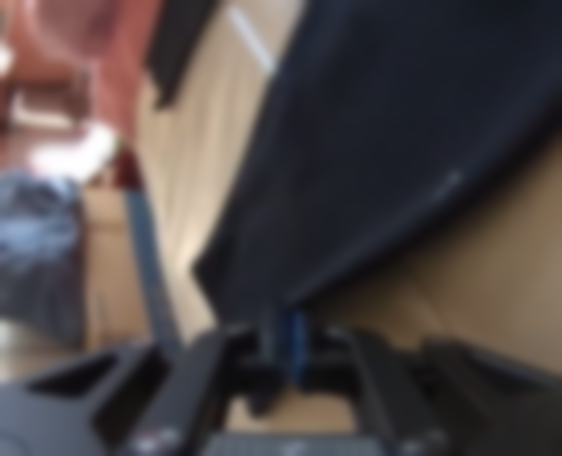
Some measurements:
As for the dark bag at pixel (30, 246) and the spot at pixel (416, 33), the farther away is the dark bag at pixel (30, 246).
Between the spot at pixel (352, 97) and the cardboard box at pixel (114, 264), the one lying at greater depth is the cardboard box at pixel (114, 264).
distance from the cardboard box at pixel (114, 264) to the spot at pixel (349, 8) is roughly 108.9 centimetres
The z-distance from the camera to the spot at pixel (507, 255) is 11.8 centimetres.
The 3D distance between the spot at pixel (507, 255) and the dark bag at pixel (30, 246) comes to 115.0 centimetres.
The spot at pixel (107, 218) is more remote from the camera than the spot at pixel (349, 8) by 105.1 centimetres.
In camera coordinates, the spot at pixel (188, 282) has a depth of 34.2 centimetres.
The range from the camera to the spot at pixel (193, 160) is 33.7 centimetres.
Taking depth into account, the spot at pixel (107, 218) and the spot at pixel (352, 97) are 116.9 centimetres apart.
